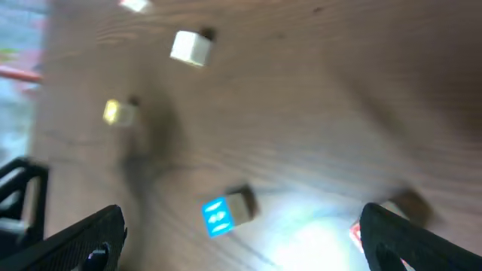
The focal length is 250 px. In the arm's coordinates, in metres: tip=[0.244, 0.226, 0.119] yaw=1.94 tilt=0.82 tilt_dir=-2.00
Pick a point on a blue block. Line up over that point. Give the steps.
Blue block: at (225, 212)
Where the gripper would land: (334, 194)
Error right in the picture ~ -0.090 m
Error up in the picture ~ -0.020 m
Picture right, in the arm's axes = (cos(yaw), sin(yaw)) = (cos(1.94), sin(1.94)) = (-0.361, 0.933)
Picture up, in the arm's axes = (-sin(yaw), cos(yaw)) = (-0.933, -0.361)
Move = error right * picture right + error up * picture up = -0.090 * (-0.361, 0.933) + (-0.020) * (-0.933, -0.361) = (0.051, -0.077) m
Target = tip + move = (0.244, 0.226) + (0.051, -0.077) = (0.295, 0.149) m
Distance to move = sqrt(0.051**2 + (-0.077)**2) = 0.092 m
Lined up to begin with (within 0.02 m)? 0.092 >= 0.02, so no
